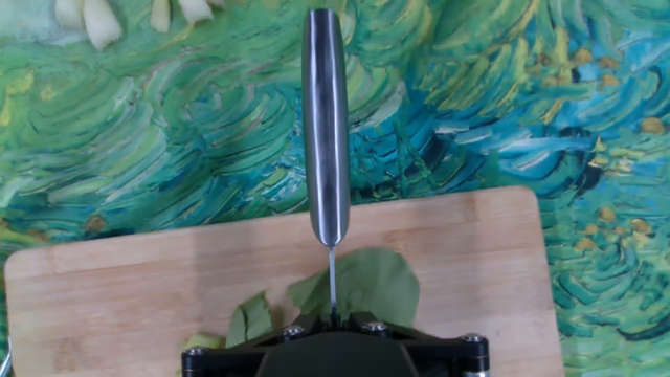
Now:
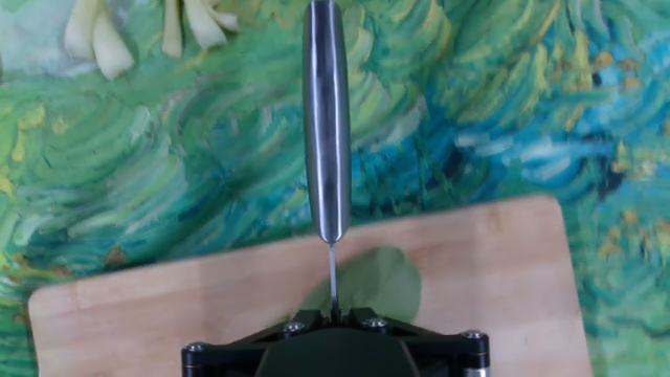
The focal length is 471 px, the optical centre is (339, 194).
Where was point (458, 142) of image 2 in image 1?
[438, 130]
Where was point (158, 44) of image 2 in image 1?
[147, 17]
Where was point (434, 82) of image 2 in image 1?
[415, 67]
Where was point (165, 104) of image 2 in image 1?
[149, 74]
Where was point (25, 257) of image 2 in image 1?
[5, 219]
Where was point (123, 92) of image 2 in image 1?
[110, 63]
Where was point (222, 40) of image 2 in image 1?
[208, 15]
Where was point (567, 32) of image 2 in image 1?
[548, 28]
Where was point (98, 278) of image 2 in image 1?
[77, 243]
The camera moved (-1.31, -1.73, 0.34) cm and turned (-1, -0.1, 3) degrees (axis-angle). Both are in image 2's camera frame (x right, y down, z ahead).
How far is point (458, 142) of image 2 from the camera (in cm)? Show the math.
In image 1: (438, 130)
Lens distortion: small
Without the rotation = (438, 130) rotated by (1, 0.1, -3) degrees = (435, 116)
Parallax in y = 116 - 142 = -26 px
Pixels from centre = 116 - 194 = -78 px
Depth = (focal length · move down - pixels from centre · move ahead) / parallax = (471 · (-1.73) - (-78) · 0.34) / (-26) = (-814.83 - (-26.52)) / (-26) = -788.31 / (-26) = 30.3 cm
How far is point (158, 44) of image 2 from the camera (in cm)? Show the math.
In image 1: (147, 17)
Lens distortion: small
Without the rotation = (147, 17) rotated by (1, 0.1, -3) degrees = (137, 18)
Parallax in y = 18 - 44 = -26 px
Pixels from centre = 18 - 194 = -176 px
Depth = (focal length · move down - pixels from centre · move ahead) / parallax = (471 · (-1.73) - (-176) · 0.34) / (-26) = (-814.83 - (-59.84)) / (-26) = -754.99 / (-26) = 29.0 cm
